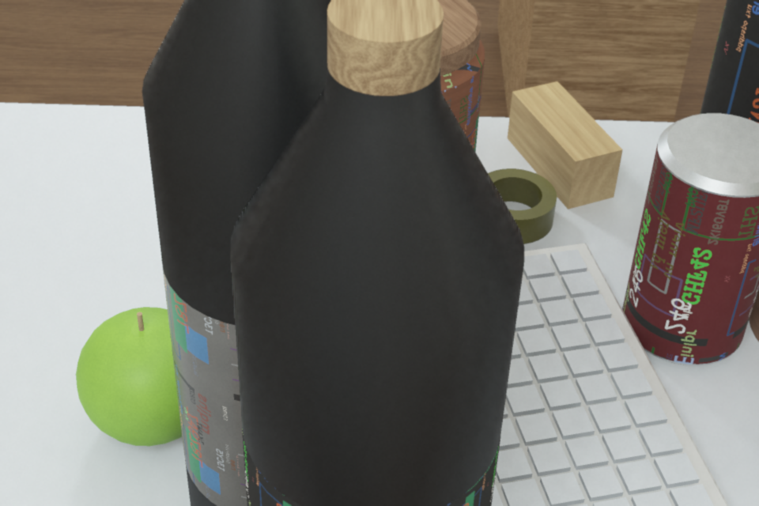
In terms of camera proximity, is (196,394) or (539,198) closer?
(196,394)

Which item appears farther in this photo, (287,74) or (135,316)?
(135,316)

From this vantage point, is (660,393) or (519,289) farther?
(660,393)

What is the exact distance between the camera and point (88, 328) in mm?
671

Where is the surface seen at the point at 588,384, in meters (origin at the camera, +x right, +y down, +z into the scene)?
(0.105, 0.066, 0.626)

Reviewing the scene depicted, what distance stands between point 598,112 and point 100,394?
1713mm

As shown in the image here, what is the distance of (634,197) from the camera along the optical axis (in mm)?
771

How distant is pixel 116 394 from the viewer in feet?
1.872

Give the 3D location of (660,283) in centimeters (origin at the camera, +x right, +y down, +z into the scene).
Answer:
(14.3, 1.5, 63.2)

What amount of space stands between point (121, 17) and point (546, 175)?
203.2 centimetres

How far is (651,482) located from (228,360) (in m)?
0.225

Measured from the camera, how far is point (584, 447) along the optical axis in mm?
594

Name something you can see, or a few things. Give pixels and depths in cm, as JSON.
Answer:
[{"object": "can", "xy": [697, 242], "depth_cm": 60.4}]

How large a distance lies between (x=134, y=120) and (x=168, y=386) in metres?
0.294

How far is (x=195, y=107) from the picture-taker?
40.5 cm

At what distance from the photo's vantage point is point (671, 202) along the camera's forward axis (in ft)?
1.975

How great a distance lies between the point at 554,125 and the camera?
76.3 centimetres

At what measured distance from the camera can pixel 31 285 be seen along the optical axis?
696 mm
